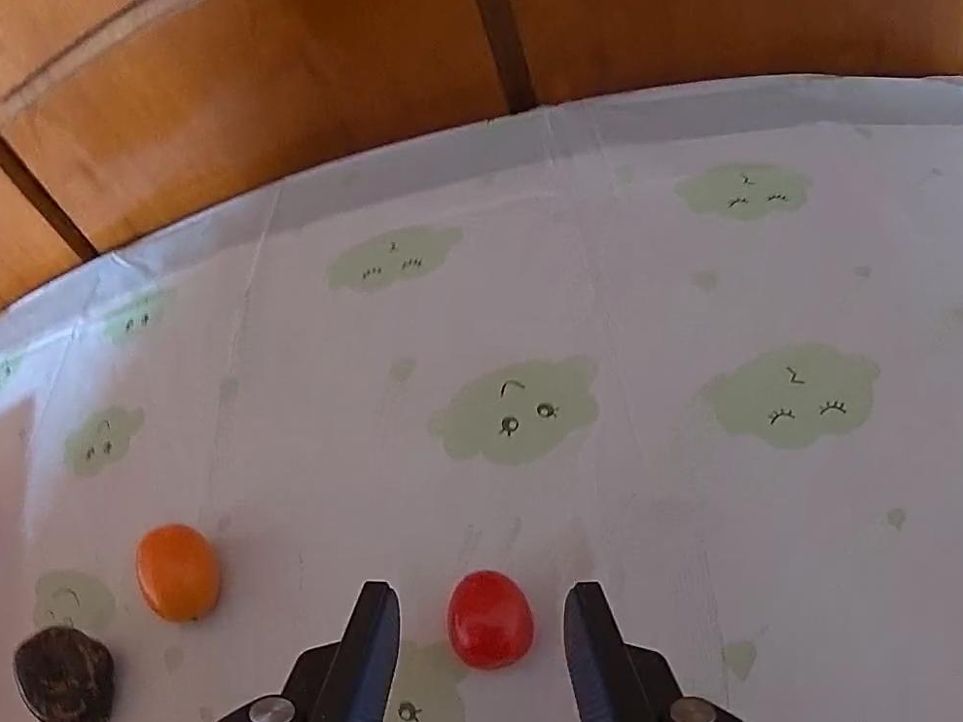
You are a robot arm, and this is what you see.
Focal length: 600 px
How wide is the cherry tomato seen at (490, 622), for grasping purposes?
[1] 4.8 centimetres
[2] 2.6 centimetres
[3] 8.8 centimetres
[2]

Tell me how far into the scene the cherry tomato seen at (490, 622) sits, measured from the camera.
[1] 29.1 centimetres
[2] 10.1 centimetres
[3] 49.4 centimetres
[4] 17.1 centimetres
[4]

